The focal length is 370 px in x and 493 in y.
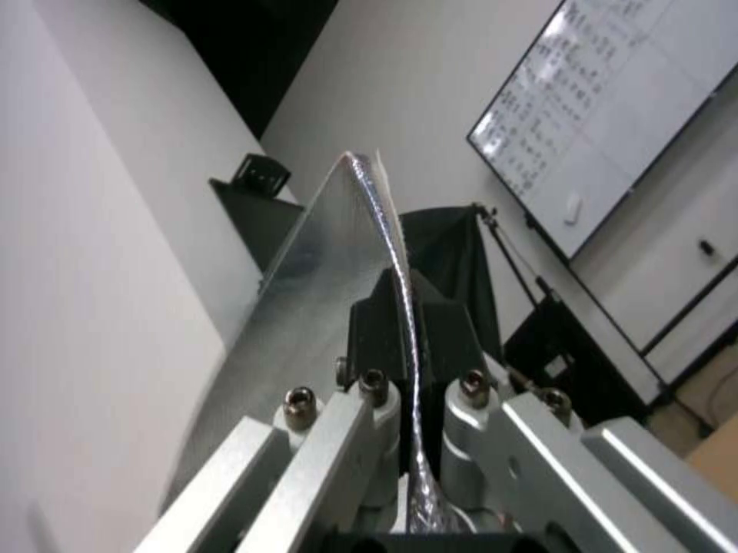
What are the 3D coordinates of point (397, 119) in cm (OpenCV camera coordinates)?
(18.7, -87.0, 270.7)

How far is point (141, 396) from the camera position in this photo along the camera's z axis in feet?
3.402

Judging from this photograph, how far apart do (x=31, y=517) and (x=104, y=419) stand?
420 millimetres

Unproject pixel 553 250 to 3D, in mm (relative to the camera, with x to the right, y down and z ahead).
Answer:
(1067, -124, 2176)

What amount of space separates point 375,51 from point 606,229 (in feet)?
6.023

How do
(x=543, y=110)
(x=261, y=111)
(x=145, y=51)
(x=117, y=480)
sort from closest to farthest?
(x=117, y=480), (x=145, y=51), (x=543, y=110), (x=261, y=111)

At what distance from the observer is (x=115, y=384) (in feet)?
3.525

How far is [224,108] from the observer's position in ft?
7.020

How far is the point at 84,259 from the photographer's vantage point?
3.710 ft

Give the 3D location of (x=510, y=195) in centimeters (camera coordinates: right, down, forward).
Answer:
(90.0, -40.5, 240.5)

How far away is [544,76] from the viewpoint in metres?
2.175

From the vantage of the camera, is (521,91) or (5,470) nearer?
(5,470)

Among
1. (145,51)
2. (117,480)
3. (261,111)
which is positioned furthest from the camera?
(261,111)

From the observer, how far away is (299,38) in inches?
119.71

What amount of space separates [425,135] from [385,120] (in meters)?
0.320

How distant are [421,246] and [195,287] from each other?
747mm

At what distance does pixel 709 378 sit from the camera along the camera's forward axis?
2.125 m

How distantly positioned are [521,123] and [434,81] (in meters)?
0.676

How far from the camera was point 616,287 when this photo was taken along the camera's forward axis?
7.676 feet

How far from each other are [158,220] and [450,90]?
2.068 metres

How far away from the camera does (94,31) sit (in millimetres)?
1470

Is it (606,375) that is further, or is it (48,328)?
(606,375)

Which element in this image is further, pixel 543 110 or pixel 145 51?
pixel 543 110
